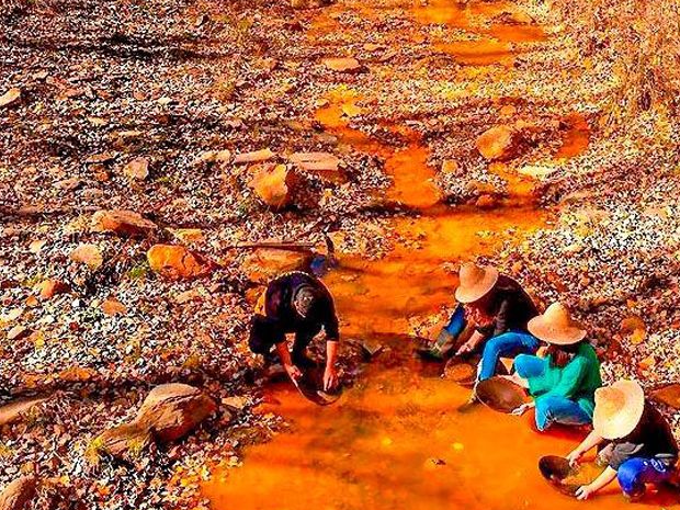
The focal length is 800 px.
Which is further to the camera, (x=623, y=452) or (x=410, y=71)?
(x=410, y=71)

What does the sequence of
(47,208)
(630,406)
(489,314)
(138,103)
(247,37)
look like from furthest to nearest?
(247,37)
(138,103)
(47,208)
(489,314)
(630,406)

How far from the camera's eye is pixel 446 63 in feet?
35.7

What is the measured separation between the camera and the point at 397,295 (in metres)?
6.46

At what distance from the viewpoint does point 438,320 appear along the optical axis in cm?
613

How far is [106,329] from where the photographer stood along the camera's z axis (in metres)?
5.88

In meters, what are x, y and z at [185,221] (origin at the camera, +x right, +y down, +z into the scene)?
(-1.38, -0.30, 7.35)

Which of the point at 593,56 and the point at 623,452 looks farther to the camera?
the point at 593,56

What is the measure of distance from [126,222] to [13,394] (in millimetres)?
2071

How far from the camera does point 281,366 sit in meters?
5.50

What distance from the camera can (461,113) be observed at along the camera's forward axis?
9.44 metres

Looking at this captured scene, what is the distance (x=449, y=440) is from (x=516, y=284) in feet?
3.88

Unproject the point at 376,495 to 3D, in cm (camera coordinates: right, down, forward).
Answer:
(21, 138, 457)

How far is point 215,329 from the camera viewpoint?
5929mm

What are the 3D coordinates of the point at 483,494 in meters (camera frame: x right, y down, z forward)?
(0.82, 1.37, 4.53)

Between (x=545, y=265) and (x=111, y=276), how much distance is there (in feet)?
11.5

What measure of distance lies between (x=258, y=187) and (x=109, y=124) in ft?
7.34

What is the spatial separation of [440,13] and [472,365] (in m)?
8.69

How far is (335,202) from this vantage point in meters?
7.72

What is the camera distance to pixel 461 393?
17.7 ft

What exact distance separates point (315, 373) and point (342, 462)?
2.83ft

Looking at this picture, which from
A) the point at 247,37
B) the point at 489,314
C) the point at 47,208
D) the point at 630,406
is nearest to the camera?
the point at 630,406

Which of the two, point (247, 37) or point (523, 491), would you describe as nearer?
point (523, 491)
